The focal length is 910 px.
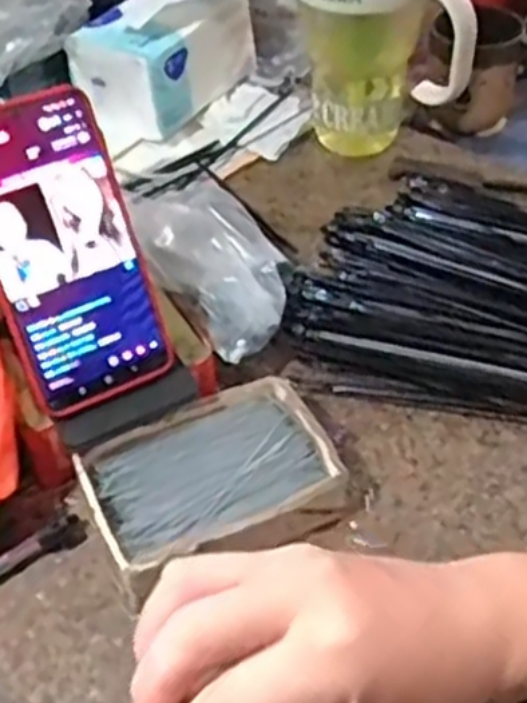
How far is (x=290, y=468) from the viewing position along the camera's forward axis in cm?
51.2

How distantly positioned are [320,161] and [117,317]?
33.3 centimetres

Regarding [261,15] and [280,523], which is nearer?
[280,523]

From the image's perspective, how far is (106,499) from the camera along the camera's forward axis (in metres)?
0.500

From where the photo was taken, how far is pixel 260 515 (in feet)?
1.565

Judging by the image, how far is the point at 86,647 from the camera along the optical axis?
0.469 metres

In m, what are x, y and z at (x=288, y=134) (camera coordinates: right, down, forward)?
(0.021, -0.187, 0.771)

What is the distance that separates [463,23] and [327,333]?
25.4 centimetres

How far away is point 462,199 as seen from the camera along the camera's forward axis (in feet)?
2.236

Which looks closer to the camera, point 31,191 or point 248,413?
point 31,191

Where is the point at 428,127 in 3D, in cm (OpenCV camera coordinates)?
(16.3, -22.1, 88.5)

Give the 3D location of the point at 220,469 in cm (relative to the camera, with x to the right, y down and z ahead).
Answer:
(-2.5, 6.7, 52.7)

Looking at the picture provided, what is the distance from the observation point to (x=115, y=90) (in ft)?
2.387

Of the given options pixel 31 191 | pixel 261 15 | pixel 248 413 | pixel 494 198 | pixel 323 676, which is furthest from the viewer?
pixel 261 15

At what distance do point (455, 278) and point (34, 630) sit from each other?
32.9cm

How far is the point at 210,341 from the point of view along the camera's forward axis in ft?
1.786

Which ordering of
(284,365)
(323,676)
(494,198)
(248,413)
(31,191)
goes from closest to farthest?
(323,676) → (31,191) → (248,413) → (284,365) → (494,198)

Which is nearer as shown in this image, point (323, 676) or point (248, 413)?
point (323, 676)

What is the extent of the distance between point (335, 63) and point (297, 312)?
0.829ft

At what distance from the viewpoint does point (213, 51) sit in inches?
29.41

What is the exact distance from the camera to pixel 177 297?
56.6 centimetres

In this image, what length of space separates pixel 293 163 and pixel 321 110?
0.169 ft

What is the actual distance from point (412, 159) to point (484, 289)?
0.675 ft
